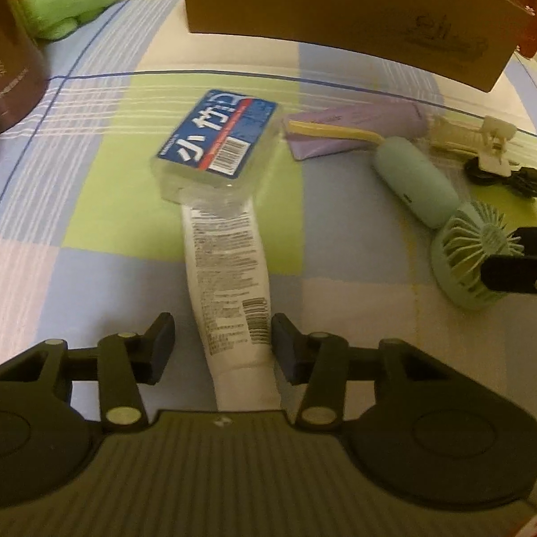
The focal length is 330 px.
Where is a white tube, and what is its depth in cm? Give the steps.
Pixel: (226, 271)
Opposite edges: (194, 311), (269, 303)
Size in pixels = sqrt((269 - 194)^2 + (311 - 303)^2) = 75 px
Actual size: about 3.6 cm
Depth = focal length * actual size / size in pixels = 330 * 3.6 / 75 = 15.8 cm
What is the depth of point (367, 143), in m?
0.215
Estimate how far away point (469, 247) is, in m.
0.150
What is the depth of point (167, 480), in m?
0.044
